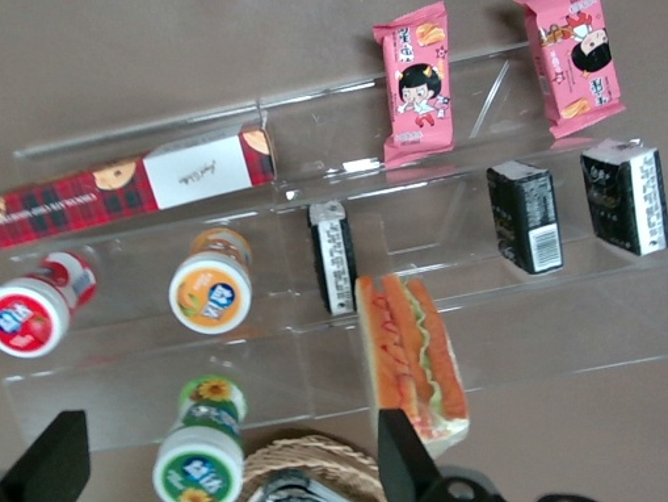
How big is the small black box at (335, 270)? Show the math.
Actual span ≈ 8.3 cm
Opposite edges: (325, 203), (343, 315)
Span in pixels = sqrt((343 - 325)^2 + (315 - 203)^2) = 113 px
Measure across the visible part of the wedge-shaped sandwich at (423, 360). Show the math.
Actual span ≈ 5.0 cm
Opposite edges: (370, 371), (453, 354)
Span in pixels = sqrt((453 - 370)^2 + (371 - 354)^2) = 85 px
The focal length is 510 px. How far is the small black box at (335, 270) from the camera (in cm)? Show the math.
Distance from the camera = focal length * actual span / span in pixels = 510 * 8.3 / 113 = 37.5 cm
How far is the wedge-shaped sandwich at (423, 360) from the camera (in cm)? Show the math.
Distance from the camera = focal length * actual span / span in pixels = 510 * 5.0 / 85 = 30.0 cm
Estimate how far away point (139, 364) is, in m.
0.381
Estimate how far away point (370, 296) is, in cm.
34.1
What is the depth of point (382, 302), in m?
0.334
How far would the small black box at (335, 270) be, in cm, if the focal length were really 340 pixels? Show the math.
Distance from the camera = focal length * actual span / span in pixels = 340 * 8.3 / 113 = 25.0 cm
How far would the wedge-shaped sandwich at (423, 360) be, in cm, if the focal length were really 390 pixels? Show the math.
Distance from the camera = focal length * actual span / span in pixels = 390 * 5.0 / 85 = 22.9 cm
